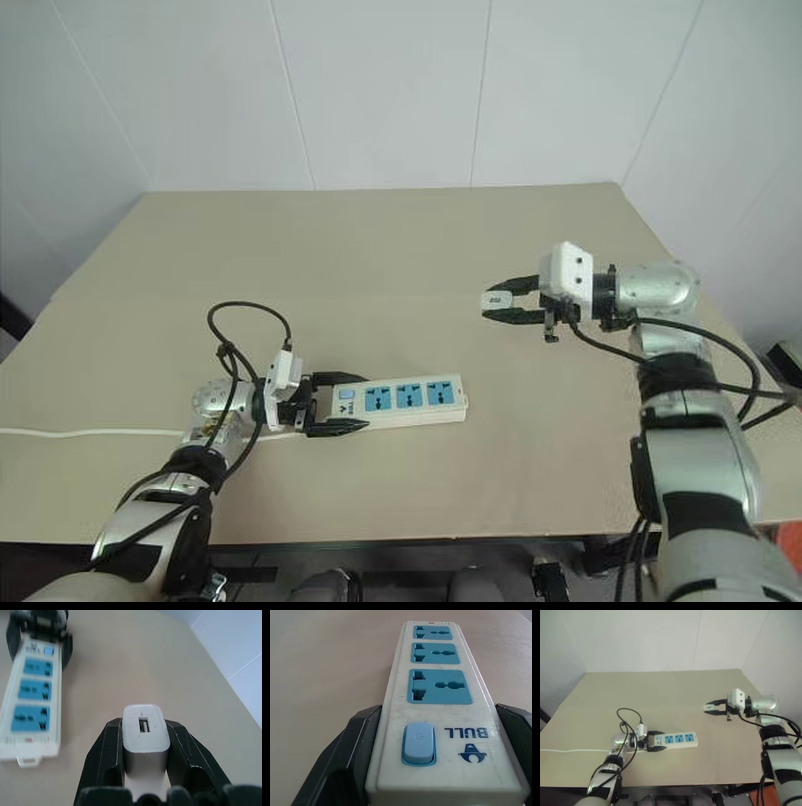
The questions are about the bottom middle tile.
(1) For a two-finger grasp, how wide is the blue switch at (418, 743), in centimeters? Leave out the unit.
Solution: 1.2
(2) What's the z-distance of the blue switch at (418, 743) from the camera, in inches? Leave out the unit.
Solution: 2.9
